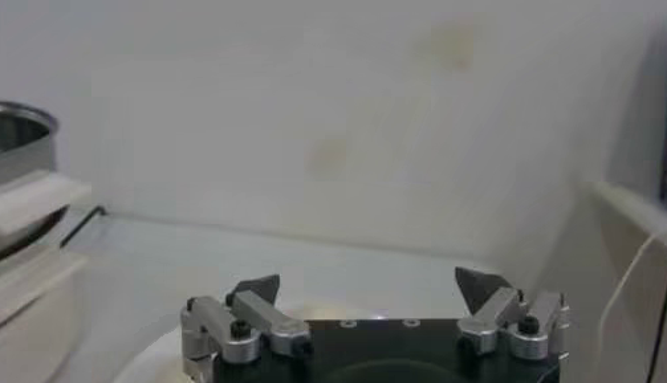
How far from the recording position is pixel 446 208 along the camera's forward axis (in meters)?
0.648

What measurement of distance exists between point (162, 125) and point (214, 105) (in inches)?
3.28

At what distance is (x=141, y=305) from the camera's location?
0.547m

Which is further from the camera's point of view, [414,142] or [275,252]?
[275,252]

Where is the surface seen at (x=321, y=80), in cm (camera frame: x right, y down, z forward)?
(-1.6, -15.4, 60.2)

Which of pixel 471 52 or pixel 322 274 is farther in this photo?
pixel 322 274

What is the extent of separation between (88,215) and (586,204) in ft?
2.484

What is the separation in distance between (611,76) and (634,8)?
0.088 metres

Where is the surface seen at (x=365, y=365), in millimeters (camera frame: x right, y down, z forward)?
(10, 55, 141)

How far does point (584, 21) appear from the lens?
1.823 ft

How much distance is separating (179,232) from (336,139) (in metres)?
0.291

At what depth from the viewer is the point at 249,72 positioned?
0.605m

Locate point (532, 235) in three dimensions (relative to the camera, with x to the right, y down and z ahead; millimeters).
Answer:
(301, 66, 651)

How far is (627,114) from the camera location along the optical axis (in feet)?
1.930

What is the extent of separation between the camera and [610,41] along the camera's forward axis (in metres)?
0.561

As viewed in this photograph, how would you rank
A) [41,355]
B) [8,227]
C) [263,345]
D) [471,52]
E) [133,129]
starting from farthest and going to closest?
1. [133,129]
2. [471,52]
3. [41,355]
4. [8,227]
5. [263,345]

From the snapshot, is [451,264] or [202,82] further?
[451,264]

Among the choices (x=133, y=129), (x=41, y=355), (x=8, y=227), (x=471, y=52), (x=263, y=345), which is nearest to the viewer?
(x=263, y=345)

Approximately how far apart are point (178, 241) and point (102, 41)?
31.0 centimetres

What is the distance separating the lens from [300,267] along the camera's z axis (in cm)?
68.3

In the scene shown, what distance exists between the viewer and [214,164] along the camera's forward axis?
2.134 ft

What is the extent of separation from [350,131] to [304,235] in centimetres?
17.5

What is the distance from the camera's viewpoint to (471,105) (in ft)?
1.966
